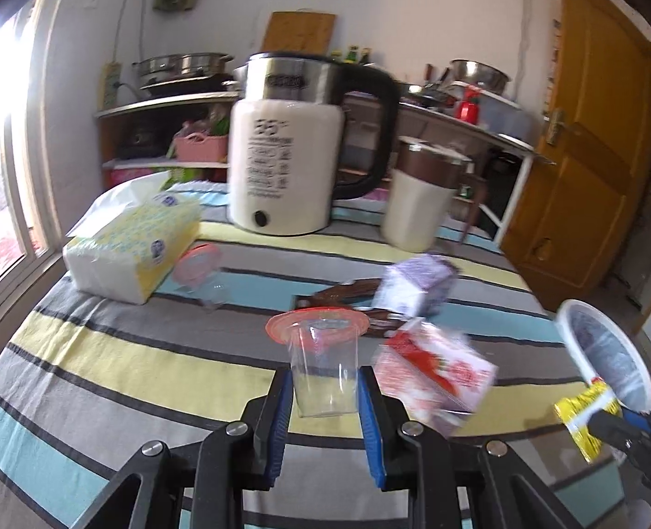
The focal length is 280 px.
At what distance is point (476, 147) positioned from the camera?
1193 mm

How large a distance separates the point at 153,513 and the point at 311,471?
110mm

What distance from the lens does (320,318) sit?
0.372ft

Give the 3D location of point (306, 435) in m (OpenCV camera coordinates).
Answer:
(-0.011, 0.098, 0.143)

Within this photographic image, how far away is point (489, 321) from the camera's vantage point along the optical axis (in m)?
0.260

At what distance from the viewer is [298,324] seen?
0.366ft

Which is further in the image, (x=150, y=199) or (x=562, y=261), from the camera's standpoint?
(x=562, y=261)

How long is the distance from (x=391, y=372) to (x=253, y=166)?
0.838 ft

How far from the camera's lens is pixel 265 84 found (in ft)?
0.858

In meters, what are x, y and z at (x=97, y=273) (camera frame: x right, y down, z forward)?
(-0.199, 0.000, 0.189)

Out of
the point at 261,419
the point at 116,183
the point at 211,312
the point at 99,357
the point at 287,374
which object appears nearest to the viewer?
the point at 261,419

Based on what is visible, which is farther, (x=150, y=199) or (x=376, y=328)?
(x=150, y=199)

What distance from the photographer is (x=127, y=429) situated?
11.9cm

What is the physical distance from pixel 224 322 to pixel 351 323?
0.437 ft

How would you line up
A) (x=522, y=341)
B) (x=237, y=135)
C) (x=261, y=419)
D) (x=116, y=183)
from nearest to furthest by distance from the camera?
(x=261, y=419), (x=522, y=341), (x=237, y=135), (x=116, y=183)

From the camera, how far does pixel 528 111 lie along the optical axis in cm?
104.3

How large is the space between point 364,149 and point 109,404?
1.226 metres

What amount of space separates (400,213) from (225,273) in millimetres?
215

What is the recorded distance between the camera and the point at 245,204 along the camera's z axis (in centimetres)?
32.9

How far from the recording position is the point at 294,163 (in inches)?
11.79

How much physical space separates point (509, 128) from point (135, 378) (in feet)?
4.628

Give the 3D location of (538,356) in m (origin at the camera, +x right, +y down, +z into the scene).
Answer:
(0.223, 0.087, 0.223)

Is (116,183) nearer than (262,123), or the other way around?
(262,123)
